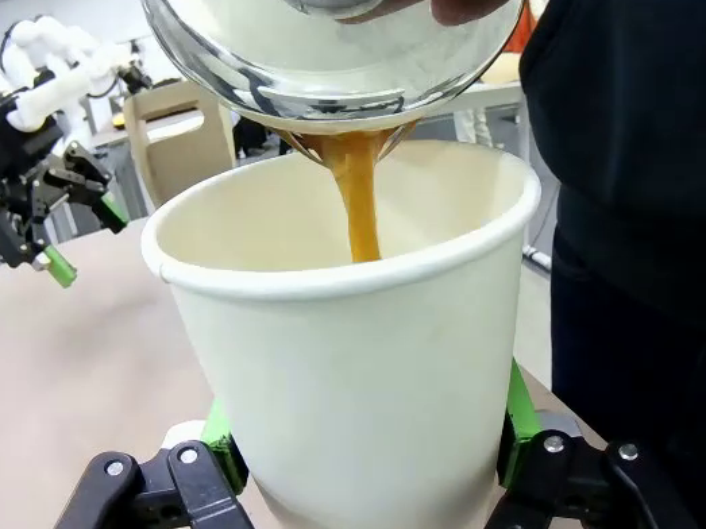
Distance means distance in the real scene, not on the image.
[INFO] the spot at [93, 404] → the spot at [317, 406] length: 15.0 inches
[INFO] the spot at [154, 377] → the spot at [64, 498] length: 5.6 inches
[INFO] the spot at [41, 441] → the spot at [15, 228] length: 7.2 inches
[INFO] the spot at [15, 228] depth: 13.9 inches
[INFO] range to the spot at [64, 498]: 11.1 inches
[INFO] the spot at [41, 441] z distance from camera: 13.2 inches
